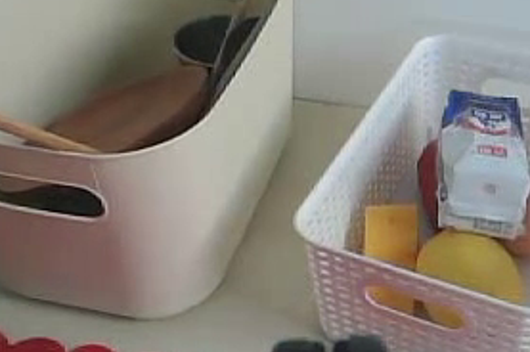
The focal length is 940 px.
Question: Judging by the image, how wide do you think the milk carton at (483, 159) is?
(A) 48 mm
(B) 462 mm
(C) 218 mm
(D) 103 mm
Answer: (A)

